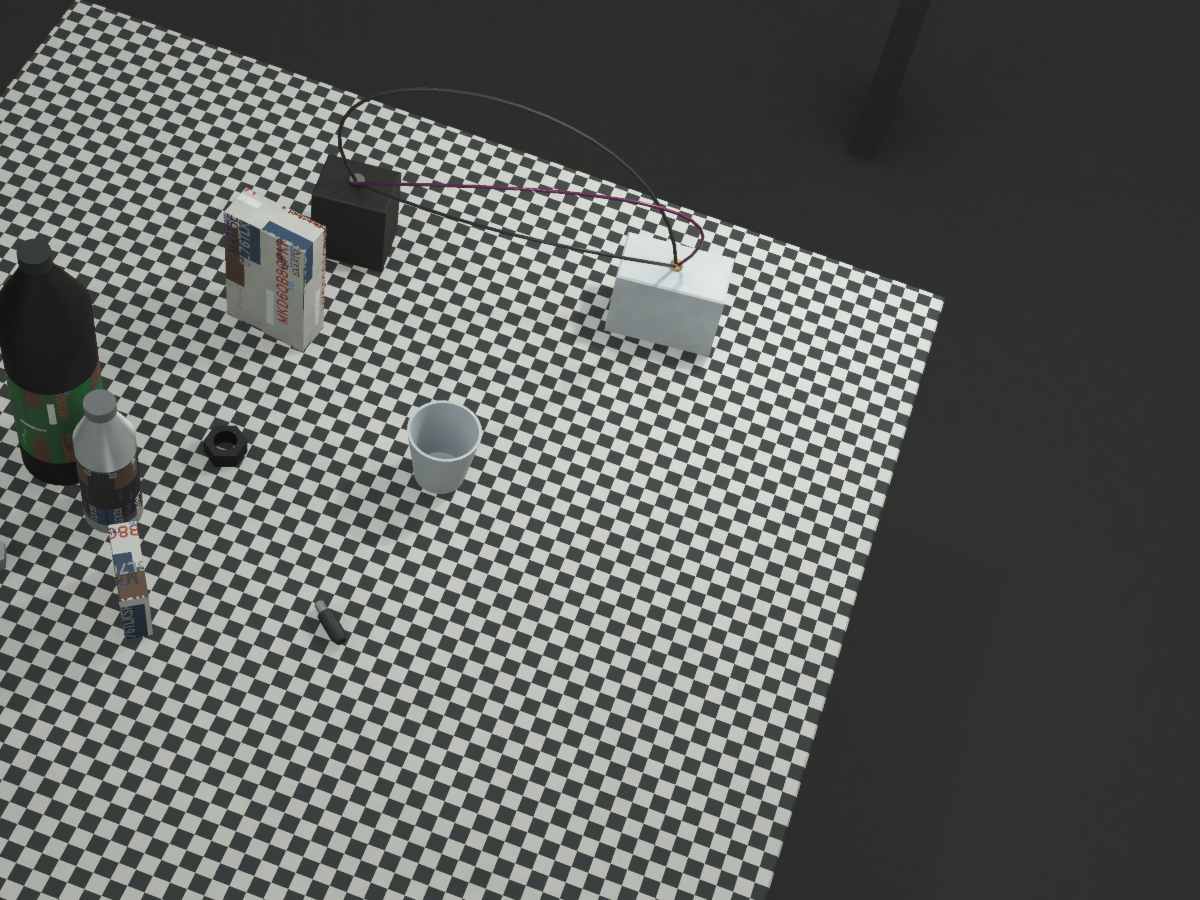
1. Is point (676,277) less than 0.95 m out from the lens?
No
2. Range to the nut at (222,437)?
1.95 m
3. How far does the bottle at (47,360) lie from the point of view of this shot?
1.74 m
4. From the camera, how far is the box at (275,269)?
1.95 m
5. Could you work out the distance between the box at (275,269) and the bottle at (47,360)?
0.30 m
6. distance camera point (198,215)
2.13 m
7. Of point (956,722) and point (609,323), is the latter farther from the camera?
No
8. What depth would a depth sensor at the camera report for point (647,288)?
2.04 m
